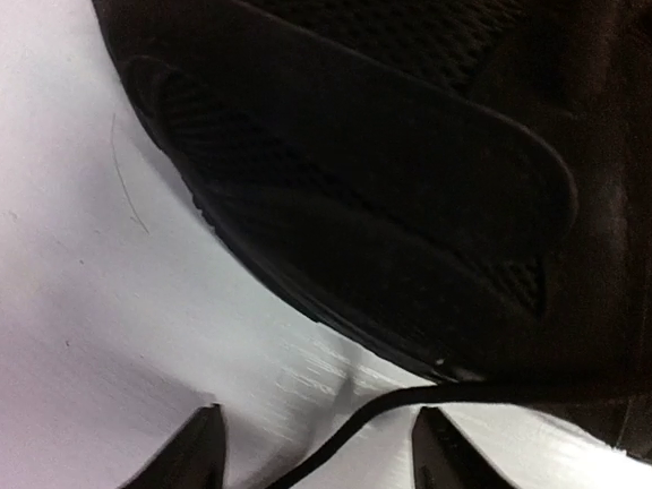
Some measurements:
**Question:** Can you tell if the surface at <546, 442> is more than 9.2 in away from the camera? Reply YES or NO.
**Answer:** NO

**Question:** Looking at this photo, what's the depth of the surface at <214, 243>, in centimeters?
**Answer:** around 9.6 cm

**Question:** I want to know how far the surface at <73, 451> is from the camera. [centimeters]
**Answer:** around 9.3 cm

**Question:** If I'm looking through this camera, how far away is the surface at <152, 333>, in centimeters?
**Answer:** around 9.5 cm

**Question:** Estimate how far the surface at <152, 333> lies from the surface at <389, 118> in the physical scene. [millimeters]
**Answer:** around 85 mm

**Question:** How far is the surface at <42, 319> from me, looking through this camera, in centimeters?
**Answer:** around 9.1 cm

